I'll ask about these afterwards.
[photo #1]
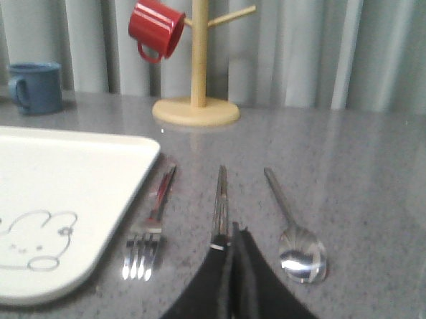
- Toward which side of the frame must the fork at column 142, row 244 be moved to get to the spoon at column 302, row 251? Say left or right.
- right
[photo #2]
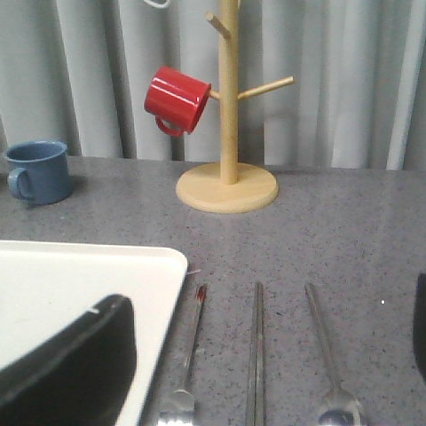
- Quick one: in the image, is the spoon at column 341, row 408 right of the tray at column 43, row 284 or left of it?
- right
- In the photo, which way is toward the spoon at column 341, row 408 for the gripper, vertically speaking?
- down
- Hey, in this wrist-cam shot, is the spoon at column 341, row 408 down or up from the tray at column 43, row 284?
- down
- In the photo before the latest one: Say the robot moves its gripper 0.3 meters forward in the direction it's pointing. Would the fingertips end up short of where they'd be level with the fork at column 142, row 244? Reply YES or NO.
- NO
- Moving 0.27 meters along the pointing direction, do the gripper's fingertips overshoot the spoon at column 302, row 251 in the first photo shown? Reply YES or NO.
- YES
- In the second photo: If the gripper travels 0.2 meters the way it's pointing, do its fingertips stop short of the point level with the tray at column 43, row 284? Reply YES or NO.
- YES
